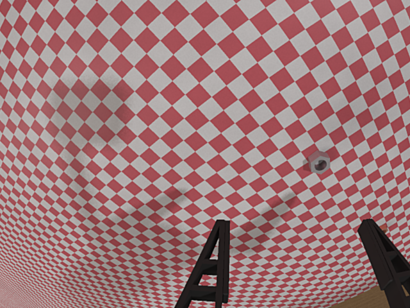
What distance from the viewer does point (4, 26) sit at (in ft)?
0.373

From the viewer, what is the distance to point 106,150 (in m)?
0.160

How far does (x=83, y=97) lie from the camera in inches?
5.51

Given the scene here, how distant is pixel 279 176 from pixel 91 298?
0.338m

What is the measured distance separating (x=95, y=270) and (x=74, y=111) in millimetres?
201

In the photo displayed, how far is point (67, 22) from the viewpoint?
11.5 centimetres

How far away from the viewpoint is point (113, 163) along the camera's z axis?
16.6 centimetres

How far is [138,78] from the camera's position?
5.19 inches

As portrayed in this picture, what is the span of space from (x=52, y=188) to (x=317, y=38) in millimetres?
219

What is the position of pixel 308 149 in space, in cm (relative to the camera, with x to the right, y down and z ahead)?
(6.4, -0.3, 14.8)

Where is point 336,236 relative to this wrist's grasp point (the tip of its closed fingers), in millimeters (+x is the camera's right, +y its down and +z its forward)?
(70, 39, 83)

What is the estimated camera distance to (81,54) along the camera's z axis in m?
0.125

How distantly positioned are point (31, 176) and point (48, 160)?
3.3 centimetres

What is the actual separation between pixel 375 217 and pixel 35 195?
0.305 meters

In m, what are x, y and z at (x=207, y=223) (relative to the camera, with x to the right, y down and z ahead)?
(0.002, 0.054, 0.191)

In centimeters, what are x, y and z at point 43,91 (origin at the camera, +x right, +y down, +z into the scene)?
(-10.6, -4.0, 13.9)

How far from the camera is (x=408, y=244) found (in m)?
0.203

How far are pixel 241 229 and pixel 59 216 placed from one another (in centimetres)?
16.7

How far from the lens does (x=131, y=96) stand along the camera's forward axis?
138mm
